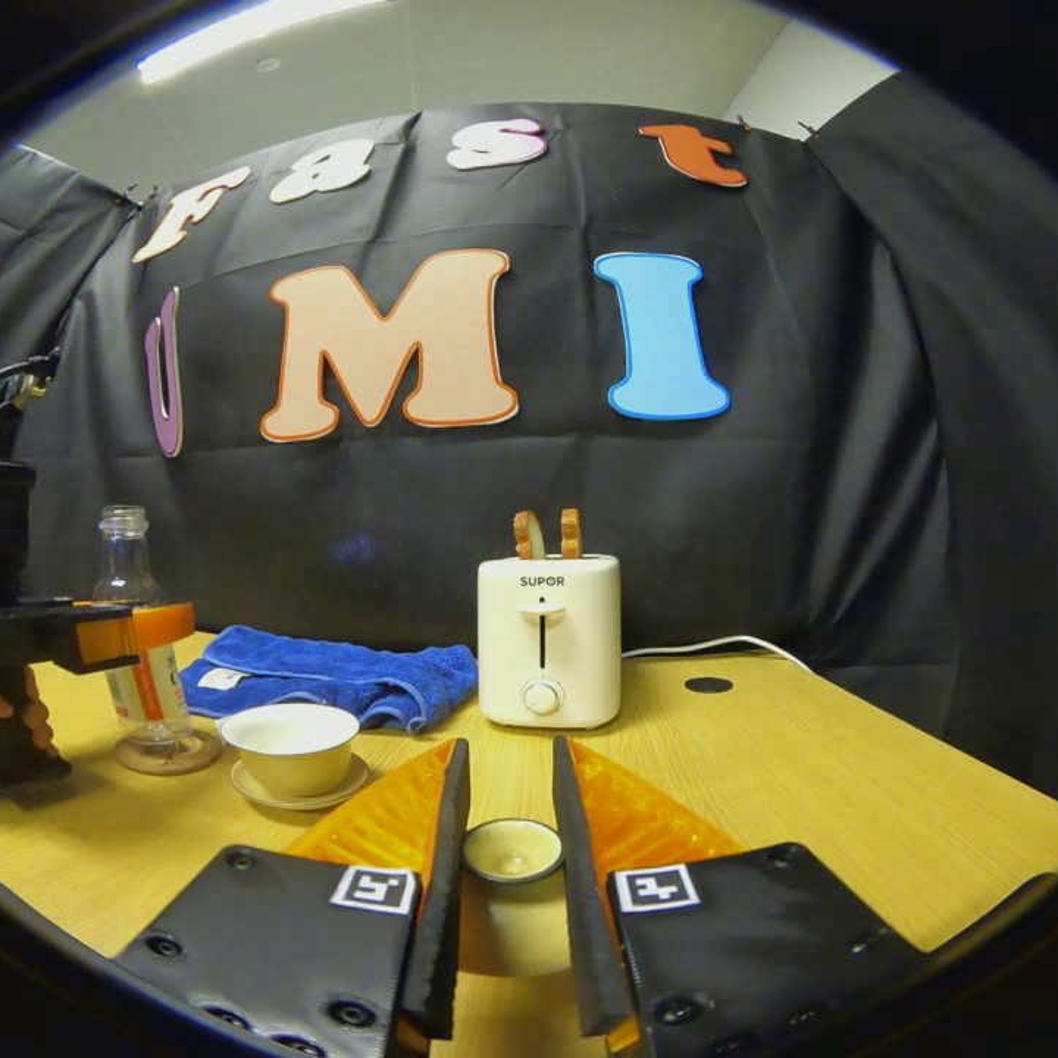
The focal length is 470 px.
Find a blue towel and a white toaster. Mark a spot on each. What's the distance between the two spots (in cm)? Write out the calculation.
Blue towel: pixel (401, 692), depth ≈ 40.7 cm
White toaster: pixel (545, 597), depth ≈ 38.3 cm
Difference in the image plane ≈ 17.0 cm
Depth difference = 40.7 − 38.3 = 2.4 cm
Distance = √(difference in the image plane² + depth difference²) = √(17.0² + 2.4²) = 17.2 cm
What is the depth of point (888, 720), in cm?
29.3
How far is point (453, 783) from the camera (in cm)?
11.1
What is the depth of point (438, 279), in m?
0.587
